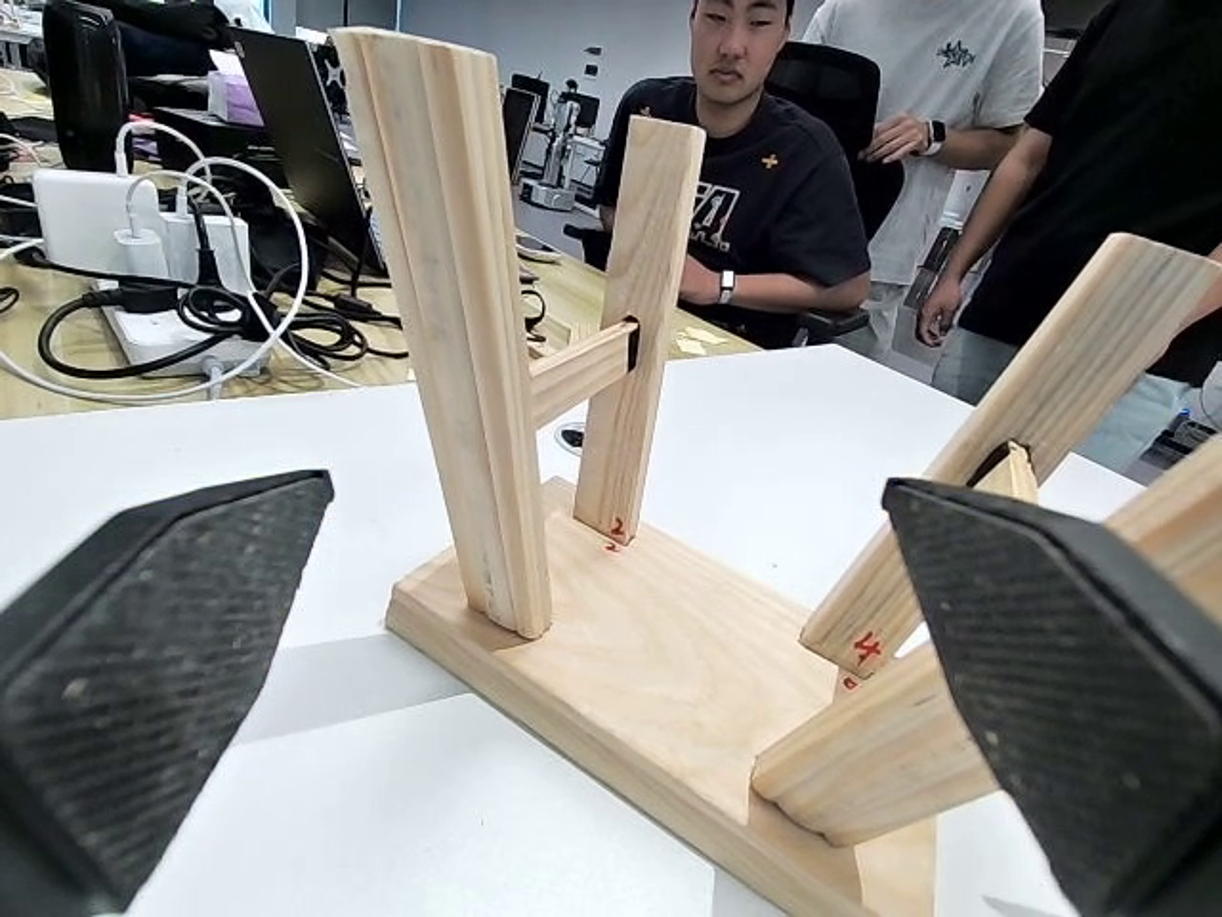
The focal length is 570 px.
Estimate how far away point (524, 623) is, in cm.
24.8
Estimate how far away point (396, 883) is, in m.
0.19
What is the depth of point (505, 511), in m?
0.21
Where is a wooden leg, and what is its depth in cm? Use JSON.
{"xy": [422, 96], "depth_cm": 12.9}
